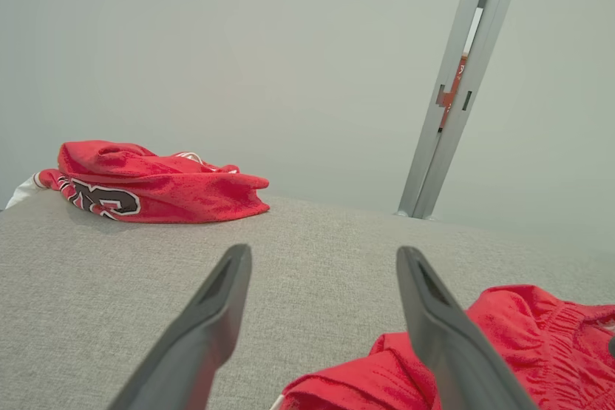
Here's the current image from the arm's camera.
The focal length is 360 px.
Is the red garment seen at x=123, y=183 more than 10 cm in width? No
